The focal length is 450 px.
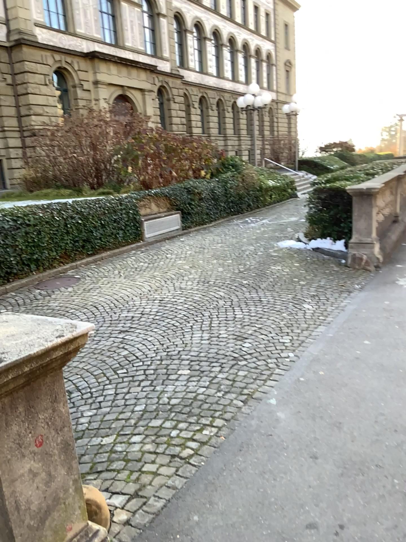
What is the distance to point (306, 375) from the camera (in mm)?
3613

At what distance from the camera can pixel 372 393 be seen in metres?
3.24

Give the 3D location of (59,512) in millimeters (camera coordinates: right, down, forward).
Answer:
(-553, 956, 1726)

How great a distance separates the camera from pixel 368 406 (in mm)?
3072

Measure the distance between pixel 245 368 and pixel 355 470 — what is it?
4.94ft

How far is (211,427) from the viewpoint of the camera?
2.93 m

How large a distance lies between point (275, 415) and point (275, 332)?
1.66 meters

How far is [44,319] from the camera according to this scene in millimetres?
1702

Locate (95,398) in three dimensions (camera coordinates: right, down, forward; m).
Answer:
(-0.86, 1.07, 3.59)

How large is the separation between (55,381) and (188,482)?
113cm

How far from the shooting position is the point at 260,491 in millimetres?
2303

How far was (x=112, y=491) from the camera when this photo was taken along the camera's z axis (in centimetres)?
235

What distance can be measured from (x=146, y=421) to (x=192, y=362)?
1.07 m

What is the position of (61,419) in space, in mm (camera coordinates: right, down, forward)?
(-533, 583, 1689)

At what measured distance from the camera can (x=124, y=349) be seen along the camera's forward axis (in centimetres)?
464

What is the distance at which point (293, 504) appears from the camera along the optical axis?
86.9 inches

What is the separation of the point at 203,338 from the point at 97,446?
2010mm
